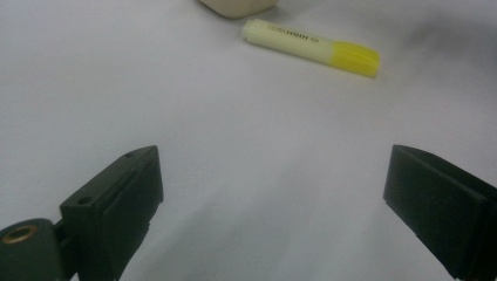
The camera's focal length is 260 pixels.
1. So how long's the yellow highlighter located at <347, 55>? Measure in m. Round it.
0.12
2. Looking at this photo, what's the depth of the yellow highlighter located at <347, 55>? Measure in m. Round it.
0.21
